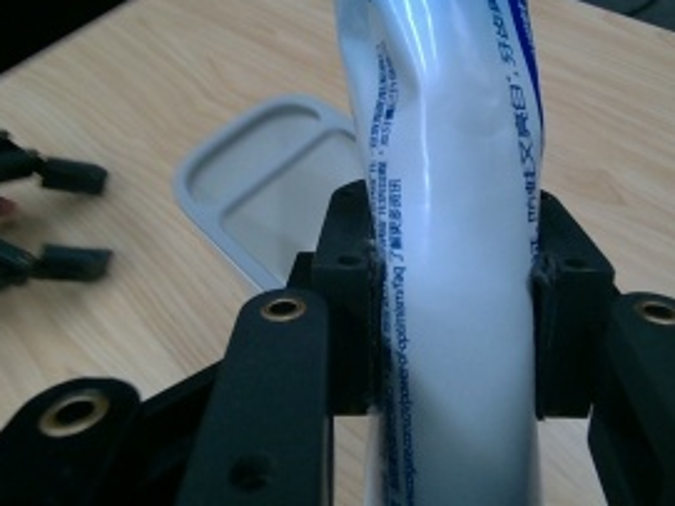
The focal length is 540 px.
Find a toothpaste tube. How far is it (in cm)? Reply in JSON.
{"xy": [429, 1], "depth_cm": 8.2}
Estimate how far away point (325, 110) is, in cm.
24.2
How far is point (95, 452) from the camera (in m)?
0.053
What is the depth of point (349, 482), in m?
0.252
